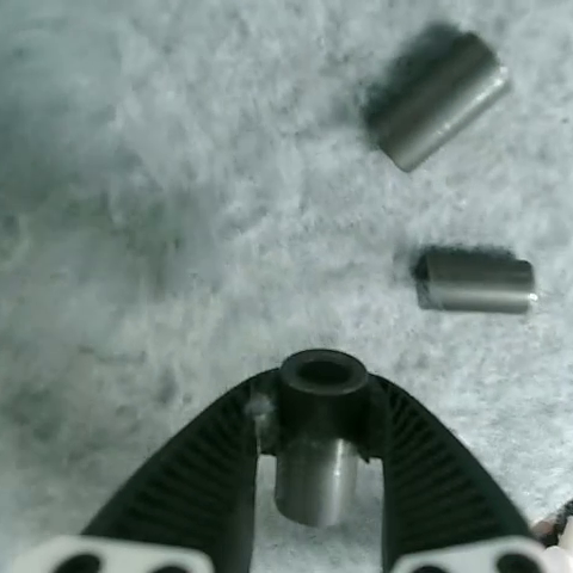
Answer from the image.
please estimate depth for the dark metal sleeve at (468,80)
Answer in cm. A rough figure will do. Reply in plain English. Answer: Maybe 13 cm.
